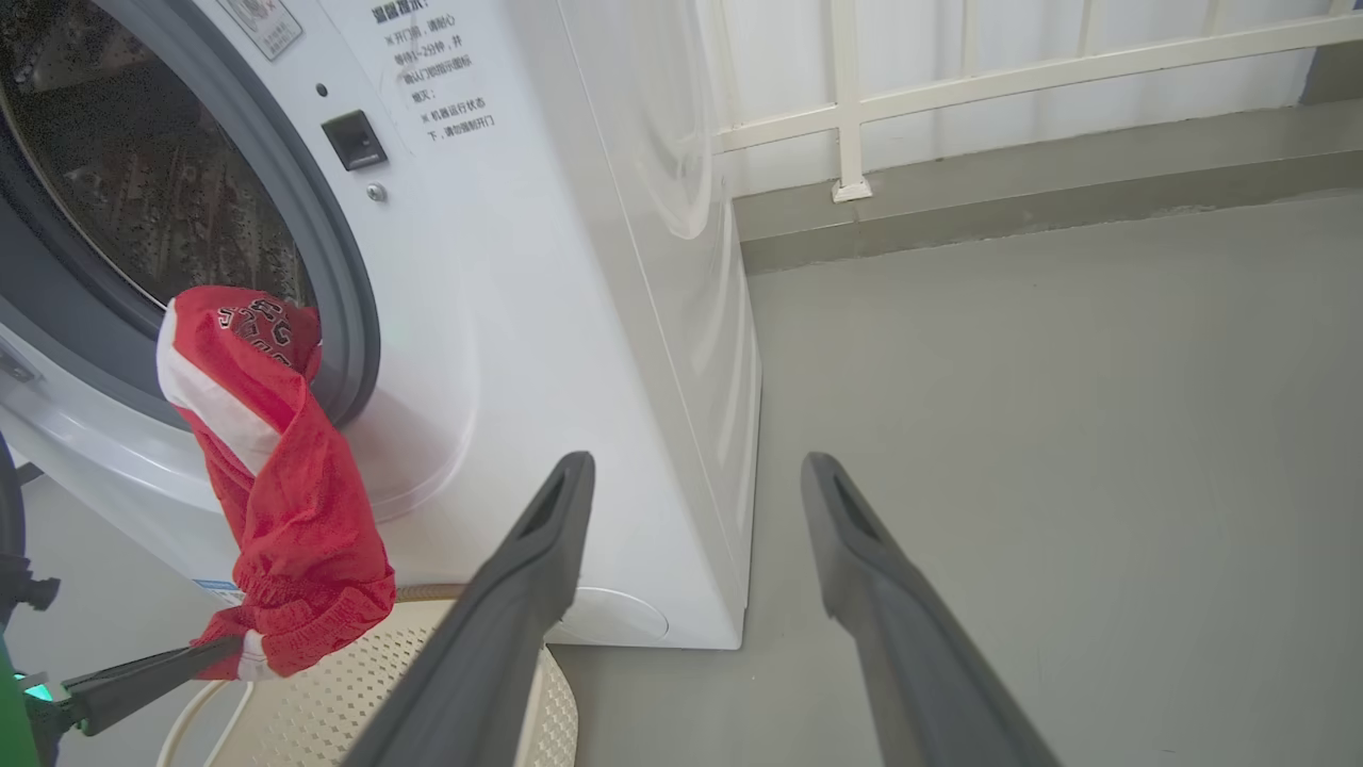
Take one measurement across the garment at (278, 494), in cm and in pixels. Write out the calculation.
Actual size ≈ 22.9 cm
Edges: (252, 289), (301, 670)
Apparent size = √((301 - 252)² + (670 - 289)²) = 384 px
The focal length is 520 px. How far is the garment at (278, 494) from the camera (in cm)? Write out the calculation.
Distance from the camera = focal length · actual size / apparent size = 520 · 22.9 / 384 = 31.0 cm
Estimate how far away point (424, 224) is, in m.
0.239
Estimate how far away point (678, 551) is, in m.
0.342
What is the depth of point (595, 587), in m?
0.388
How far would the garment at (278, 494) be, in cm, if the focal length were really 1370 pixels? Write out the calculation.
Distance from the camera = focal length · actual size / apparent size = 1370 · 22.9 / 384 = 81.7 cm
